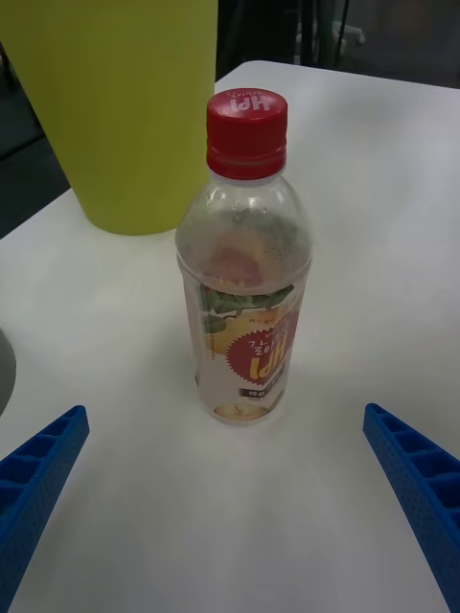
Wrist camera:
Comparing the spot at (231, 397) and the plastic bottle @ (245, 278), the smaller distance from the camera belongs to the plastic bottle @ (245, 278).
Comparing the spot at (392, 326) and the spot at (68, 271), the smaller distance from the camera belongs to the spot at (392, 326).
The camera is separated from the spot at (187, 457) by 25.9 centimetres.
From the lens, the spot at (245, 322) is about 18.4 centimetres away.
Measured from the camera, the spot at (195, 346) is 22.5 centimetres away.
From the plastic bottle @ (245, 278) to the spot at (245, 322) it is 2.9 centimetres.
